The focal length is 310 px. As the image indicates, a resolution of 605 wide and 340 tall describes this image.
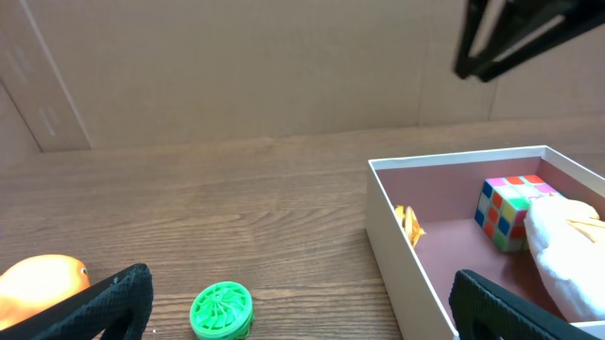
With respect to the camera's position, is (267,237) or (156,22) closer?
(267,237)

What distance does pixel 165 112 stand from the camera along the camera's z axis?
1.905 feet

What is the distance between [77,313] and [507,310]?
95mm

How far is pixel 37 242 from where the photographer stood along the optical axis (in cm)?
38.1

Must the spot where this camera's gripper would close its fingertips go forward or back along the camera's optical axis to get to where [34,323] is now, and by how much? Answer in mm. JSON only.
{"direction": "back", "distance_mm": 36}

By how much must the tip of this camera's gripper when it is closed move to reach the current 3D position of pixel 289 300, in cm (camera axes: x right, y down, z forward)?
(-1.1, 8.7, 18.9)

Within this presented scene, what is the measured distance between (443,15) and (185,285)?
554 millimetres

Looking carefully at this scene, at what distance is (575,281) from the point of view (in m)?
0.208

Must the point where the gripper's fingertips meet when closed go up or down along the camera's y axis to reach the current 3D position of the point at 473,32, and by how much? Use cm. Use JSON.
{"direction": "up", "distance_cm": 13.0}

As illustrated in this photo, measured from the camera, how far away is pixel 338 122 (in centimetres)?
60.0

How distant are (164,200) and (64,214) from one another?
0.137 meters

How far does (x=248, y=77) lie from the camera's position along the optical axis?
55.1cm

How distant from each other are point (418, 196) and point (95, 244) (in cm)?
38.6

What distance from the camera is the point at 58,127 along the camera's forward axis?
591mm

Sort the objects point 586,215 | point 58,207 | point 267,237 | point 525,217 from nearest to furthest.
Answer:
1. point 586,215
2. point 525,217
3. point 267,237
4. point 58,207

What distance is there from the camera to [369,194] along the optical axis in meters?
0.322

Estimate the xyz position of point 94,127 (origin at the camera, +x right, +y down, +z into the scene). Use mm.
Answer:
(-407, -84, 593)

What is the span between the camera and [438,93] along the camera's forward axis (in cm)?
57.7

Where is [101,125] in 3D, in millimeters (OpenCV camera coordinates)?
(-390, -89, 590)

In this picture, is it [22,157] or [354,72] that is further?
[22,157]

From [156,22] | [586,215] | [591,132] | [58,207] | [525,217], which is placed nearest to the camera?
[586,215]

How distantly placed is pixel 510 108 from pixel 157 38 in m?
0.665

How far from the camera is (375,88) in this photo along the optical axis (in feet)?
1.865

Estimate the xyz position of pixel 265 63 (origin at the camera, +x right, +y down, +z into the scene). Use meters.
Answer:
(-0.067, -0.189, 0.540)

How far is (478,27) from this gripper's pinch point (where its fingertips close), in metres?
0.214

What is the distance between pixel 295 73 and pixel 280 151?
5.63 inches

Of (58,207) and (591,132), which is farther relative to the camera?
(591,132)
